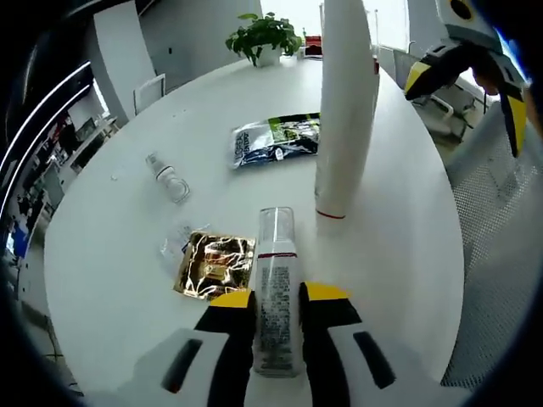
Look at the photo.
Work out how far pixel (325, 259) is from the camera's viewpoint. The distance from the camera to pixel (325, 259) is 13.6 cm.
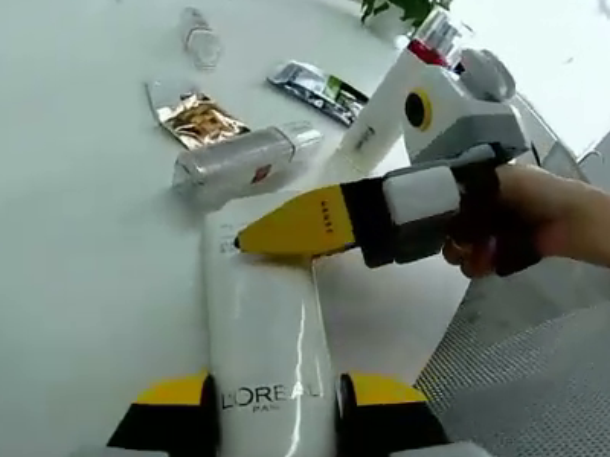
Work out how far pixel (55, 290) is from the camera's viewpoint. The distance from the camera to pixel (55, 290) is 12.0 cm.
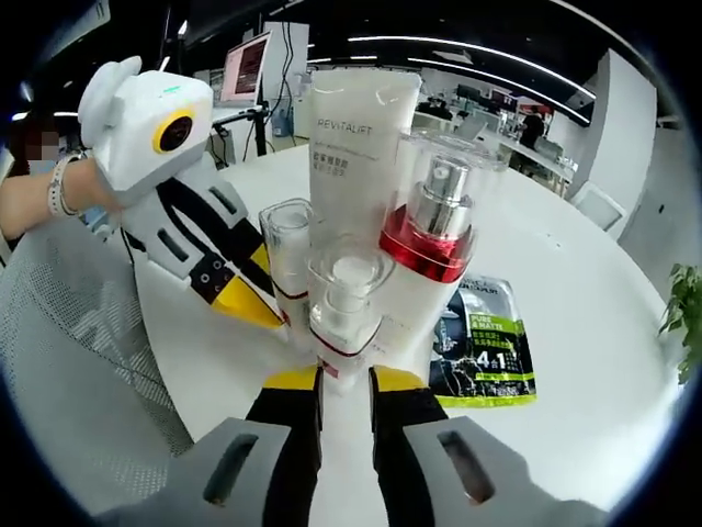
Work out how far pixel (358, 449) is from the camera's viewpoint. The distance from the camera to pixel (358, 449) is 12.4 cm.
